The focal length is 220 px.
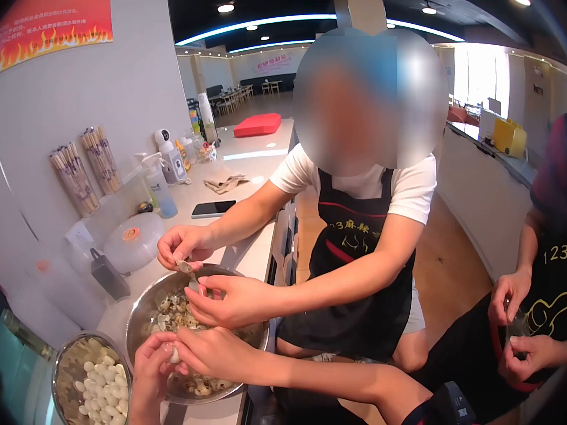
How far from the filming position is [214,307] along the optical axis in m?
0.251

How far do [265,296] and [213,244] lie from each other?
174 mm

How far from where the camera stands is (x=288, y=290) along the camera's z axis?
11.26 inches

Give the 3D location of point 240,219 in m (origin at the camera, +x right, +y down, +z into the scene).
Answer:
(-0.103, 0.017, 0.511)

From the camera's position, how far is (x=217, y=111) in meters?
6.510

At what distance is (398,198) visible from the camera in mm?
424

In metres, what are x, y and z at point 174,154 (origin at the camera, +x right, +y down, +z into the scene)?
(-0.510, -0.273, 0.902)

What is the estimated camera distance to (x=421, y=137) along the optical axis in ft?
5.278

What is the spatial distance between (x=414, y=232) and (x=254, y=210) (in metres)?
0.395

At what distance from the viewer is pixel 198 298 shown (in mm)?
266

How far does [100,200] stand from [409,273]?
1.106 meters

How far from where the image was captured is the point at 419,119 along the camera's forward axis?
156.5 cm

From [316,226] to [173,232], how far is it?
5.996ft

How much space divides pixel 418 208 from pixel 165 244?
48.5cm

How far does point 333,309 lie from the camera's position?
669 mm

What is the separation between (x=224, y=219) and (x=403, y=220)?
0.384 m

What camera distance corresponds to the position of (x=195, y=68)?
21.148ft

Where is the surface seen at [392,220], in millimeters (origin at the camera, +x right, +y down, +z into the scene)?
(227, 16, 414)
